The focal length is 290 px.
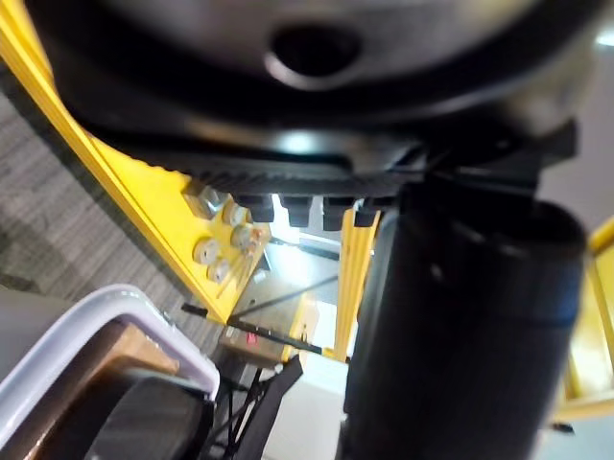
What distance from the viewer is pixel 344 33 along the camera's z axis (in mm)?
40

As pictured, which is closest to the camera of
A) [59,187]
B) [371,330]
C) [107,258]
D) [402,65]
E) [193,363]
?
[402,65]

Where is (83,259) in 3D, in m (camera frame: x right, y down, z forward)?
(-0.724, 0.043, 0.877)

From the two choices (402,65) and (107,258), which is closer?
(402,65)

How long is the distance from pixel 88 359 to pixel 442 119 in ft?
1.28

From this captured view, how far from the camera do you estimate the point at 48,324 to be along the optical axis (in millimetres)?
286

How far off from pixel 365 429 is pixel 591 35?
7.9cm

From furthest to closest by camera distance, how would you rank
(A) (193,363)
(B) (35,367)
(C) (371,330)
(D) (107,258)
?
(D) (107,258) → (A) (193,363) → (B) (35,367) → (C) (371,330)

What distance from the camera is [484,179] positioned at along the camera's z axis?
0.05 m

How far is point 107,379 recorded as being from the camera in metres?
0.30

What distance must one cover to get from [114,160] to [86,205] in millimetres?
356

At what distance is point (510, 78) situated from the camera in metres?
0.04

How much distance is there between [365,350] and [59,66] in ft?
0.25

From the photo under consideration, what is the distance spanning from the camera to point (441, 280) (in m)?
0.05

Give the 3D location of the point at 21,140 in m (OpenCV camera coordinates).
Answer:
(-0.685, -0.242, 0.643)

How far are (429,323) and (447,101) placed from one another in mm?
38

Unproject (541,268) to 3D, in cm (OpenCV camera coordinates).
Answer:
(3.4, 0.4, 4.3)

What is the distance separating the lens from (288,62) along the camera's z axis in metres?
0.04

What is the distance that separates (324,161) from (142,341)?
384mm

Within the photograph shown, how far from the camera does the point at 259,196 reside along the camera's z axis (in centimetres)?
9.8

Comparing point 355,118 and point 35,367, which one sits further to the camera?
point 35,367

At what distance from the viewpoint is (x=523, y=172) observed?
0.05m

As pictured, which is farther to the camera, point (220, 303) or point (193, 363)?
point (220, 303)
